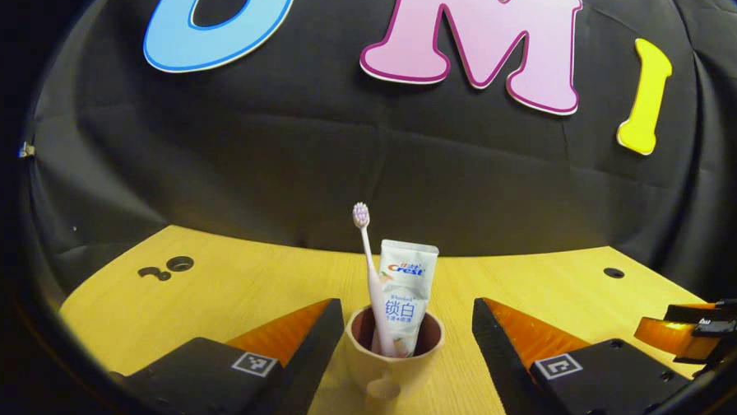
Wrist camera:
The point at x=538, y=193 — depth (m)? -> 0.395 m
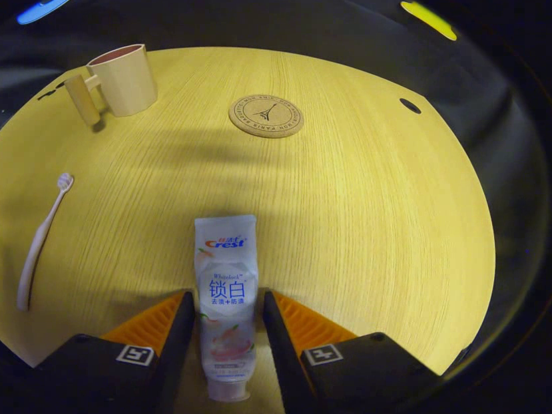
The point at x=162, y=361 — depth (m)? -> 0.056 m
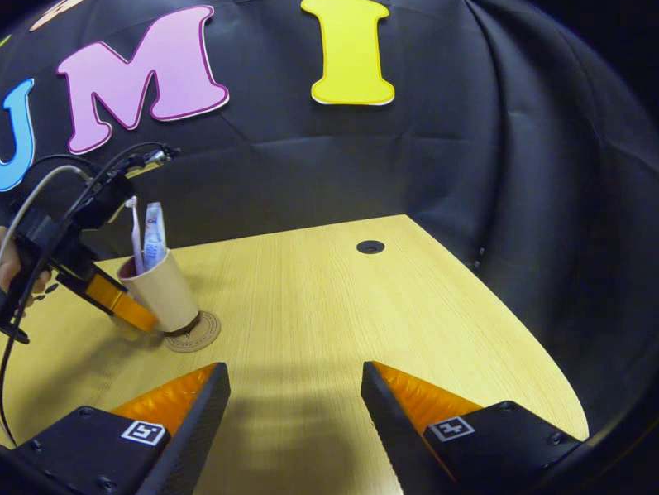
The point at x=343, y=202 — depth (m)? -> 0.593 m
